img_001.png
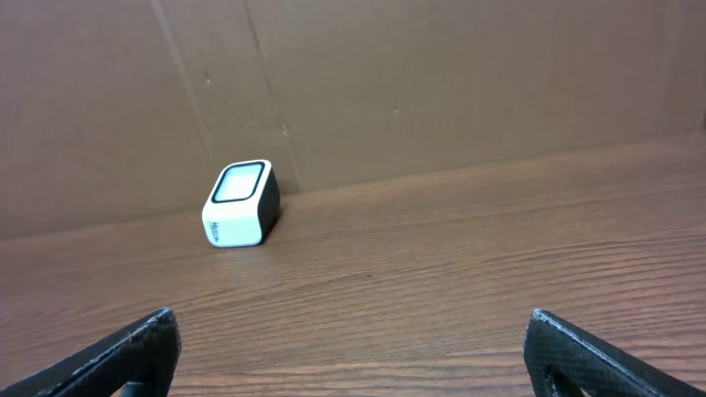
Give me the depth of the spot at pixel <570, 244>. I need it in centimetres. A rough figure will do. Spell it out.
Thirty-eight centimetres.
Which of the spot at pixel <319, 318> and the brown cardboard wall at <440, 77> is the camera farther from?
The brown cardboard wall at <440, 77>.
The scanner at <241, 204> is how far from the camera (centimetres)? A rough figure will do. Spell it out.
Fifty centimetres.
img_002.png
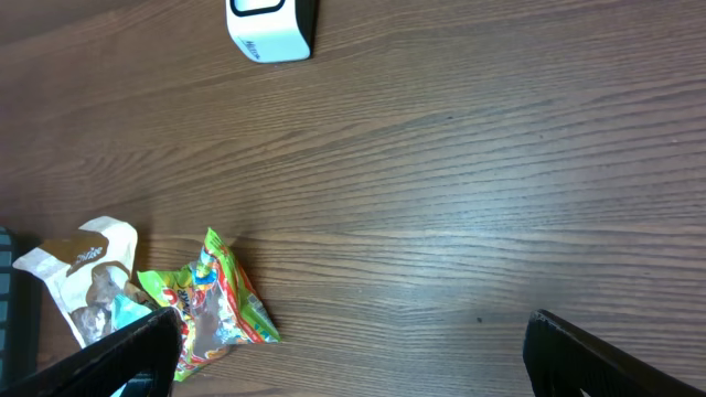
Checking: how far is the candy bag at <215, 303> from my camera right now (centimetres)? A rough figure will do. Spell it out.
Thirty-seven centimetres.
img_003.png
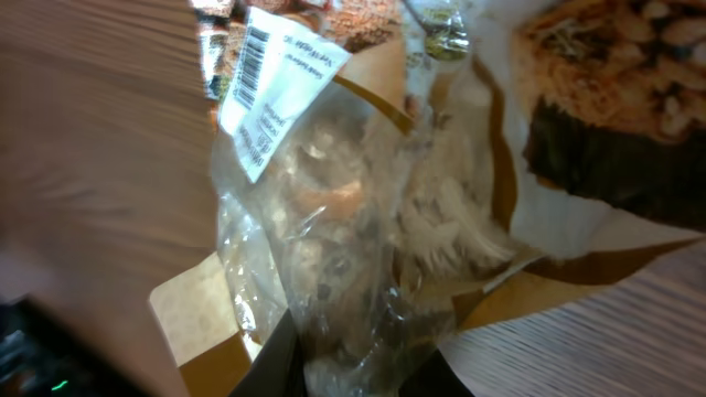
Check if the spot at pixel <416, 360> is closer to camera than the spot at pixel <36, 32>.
Yes.
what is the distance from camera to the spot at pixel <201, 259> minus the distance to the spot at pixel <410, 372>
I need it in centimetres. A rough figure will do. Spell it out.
Seventeen centimetres.
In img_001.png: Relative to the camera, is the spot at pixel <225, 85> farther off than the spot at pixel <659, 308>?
Yes.
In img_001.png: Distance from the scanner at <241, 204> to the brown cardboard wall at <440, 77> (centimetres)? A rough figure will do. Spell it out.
Thirty-six centimetres.
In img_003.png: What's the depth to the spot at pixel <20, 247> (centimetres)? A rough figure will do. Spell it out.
Forty centimetres.
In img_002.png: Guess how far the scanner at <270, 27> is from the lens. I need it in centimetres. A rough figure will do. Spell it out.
Thirty-nine centimetres.
